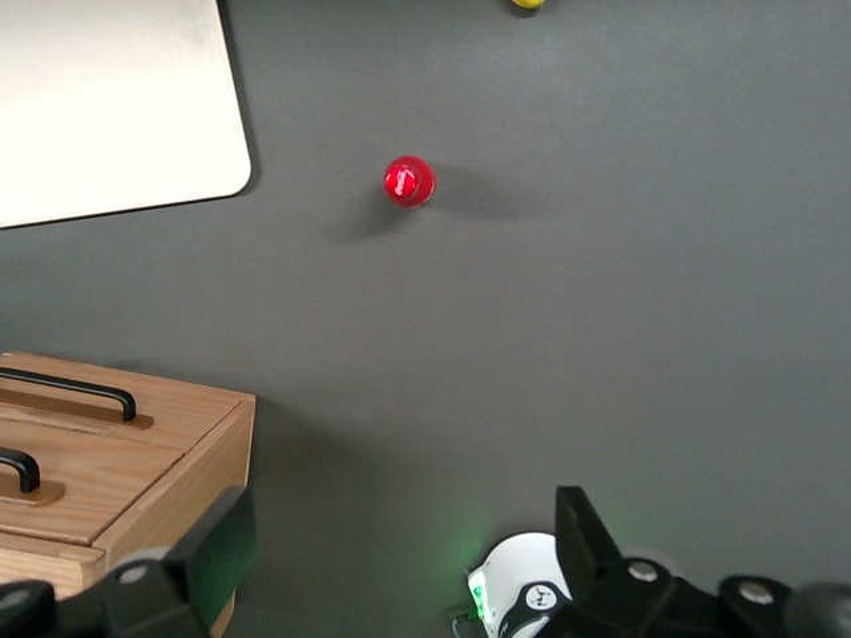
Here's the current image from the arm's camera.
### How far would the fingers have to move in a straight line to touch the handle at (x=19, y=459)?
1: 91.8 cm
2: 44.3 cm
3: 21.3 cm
2

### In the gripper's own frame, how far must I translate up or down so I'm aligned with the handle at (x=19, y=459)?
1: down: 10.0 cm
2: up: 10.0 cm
1

